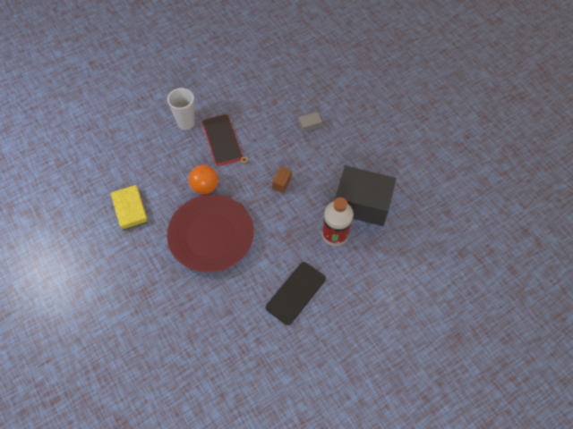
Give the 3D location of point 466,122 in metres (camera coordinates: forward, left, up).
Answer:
(1.634, -0.485, 0.247)

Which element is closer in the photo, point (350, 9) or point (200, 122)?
point (200, 122)

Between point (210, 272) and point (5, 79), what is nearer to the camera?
point (210, 272)

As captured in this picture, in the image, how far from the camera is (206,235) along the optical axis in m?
1.463

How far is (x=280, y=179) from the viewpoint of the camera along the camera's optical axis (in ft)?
4.924

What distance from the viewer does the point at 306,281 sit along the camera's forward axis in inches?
55.27

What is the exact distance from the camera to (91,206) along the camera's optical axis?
150.3 cm

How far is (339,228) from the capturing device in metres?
1.375

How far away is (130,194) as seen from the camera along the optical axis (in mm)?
1491

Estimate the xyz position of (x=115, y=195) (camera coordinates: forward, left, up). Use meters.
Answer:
(1.489, 0.420, 0.047)

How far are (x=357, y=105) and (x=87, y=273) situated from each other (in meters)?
0.825

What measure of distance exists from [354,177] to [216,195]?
13.37 inches

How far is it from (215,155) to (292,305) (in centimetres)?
45.2

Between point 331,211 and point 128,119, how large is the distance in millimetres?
642

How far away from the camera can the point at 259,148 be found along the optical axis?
1589 mm

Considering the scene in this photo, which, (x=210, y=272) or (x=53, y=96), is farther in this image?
(x=53, y=96)

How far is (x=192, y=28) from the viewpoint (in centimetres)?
179.0
